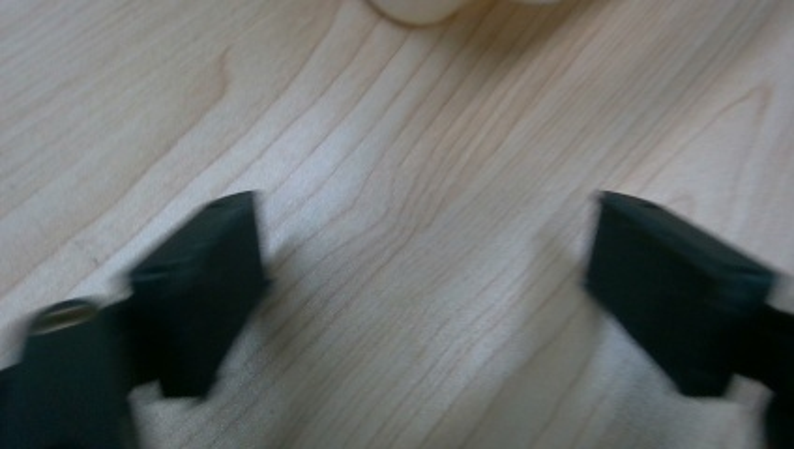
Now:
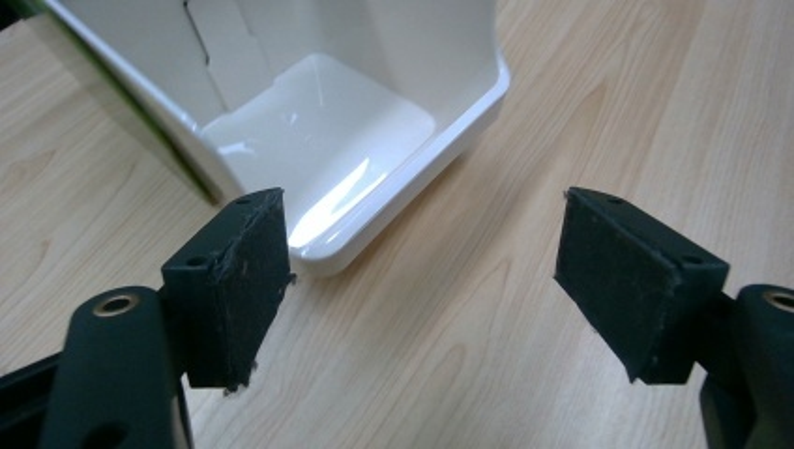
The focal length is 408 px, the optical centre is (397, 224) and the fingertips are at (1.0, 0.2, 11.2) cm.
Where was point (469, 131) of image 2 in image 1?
out of view
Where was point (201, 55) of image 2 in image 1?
out of view
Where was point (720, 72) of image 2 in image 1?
out of view
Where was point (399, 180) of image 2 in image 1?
out of view
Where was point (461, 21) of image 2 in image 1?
out of view
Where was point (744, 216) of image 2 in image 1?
out of view
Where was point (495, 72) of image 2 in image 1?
out of view
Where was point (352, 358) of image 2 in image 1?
[507, 185]
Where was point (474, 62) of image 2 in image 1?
out of view
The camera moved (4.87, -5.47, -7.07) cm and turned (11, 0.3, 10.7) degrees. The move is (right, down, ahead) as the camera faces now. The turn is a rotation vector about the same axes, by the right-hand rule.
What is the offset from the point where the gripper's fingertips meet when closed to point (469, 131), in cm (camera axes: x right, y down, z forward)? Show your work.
In image 1: out of view, so can't triangulate
Depth ≈ 18.4 cm
Right of the camera = (x − centre x) × depth ÷ focal length = (469 − 397) × 18.4 ÷ 408 = 3.2 cm
Down from the camera = (y − centre y) × depth ÷ focal length = (131 − 224) × 18.4 ÷ 408 = -4.2 cm
Offset = (right, down, depth) − fingertips = (3.2, -4.2, 18.4) − (1.0, 0.2, 11.2) = (2.2, -4.4, 7.2) cm
Would closing now pinch that exact spot? no
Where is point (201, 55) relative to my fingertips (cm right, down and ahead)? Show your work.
In image 1: out of view, so can't triangulate
Depth ≈ 23.3 cm
Right of the camera ≈ -11.3 cm
Down from the camera ≈ -9.8 cm
Offset = (right, down, depth) − fingertips = (-11.3, -9.8, 23.3) − (1.0, 0.2, 11.2) = (-12.3, -10.0, 12.1) cm
Would closing now pinch that exact spot? no
